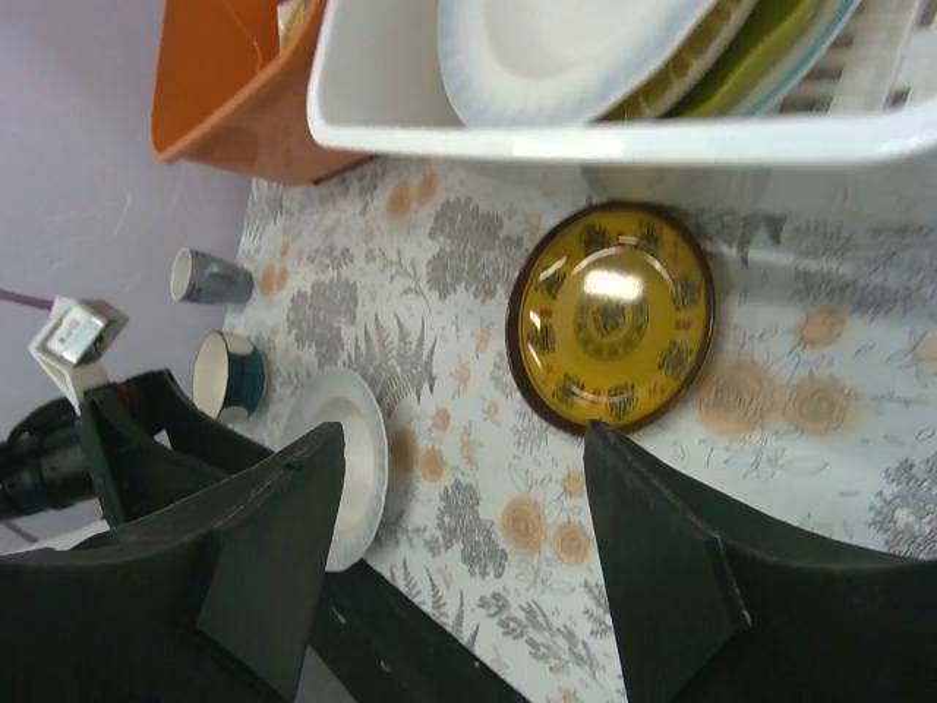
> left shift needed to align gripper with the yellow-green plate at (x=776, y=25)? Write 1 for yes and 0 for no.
0
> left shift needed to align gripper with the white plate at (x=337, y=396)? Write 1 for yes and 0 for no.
1
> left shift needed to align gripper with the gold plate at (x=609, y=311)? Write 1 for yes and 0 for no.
0
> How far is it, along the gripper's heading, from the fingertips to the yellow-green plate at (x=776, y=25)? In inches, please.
6.9
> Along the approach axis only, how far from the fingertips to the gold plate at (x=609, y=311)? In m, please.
0.180
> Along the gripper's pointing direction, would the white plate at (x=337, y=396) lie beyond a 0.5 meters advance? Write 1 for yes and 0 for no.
0
